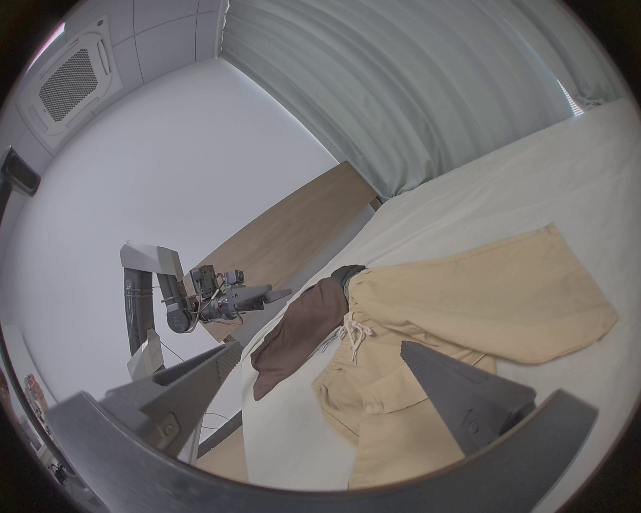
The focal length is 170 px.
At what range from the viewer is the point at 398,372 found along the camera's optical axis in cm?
20.1

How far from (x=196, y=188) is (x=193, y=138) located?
457 millimetres

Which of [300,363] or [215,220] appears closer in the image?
[300,363]

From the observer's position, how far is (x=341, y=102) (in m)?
0.956

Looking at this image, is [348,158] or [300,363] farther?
[348,158]

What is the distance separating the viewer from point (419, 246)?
466 mm

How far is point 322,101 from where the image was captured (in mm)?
1021

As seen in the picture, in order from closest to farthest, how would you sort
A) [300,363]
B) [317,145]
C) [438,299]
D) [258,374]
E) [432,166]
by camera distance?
[438,299]
[300,363]
[258,374]
[432,166]
[317,145]

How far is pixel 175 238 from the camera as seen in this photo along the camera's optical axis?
828mm

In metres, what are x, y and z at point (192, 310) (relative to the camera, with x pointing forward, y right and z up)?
(0.315, -0.278, -0.117)

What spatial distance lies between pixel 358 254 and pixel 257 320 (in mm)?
650

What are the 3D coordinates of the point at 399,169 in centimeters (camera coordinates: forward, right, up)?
(106.7, 56.2, 61.0)

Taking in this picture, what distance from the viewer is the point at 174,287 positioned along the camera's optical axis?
1.004 feet

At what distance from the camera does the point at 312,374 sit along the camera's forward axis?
0.347 meters

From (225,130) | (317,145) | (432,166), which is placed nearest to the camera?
(432,166)

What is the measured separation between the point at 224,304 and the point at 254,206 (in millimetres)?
866

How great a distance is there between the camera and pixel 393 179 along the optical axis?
3.794ft

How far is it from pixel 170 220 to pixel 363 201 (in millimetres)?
1337

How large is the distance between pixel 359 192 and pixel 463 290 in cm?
118.7

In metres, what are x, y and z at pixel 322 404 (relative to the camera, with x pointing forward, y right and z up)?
(0.243, 0.004, -0.255)

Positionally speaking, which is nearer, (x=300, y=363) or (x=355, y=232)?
(x=300, y=363)

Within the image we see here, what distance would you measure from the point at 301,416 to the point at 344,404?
104mm

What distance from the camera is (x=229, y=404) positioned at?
74.4cm
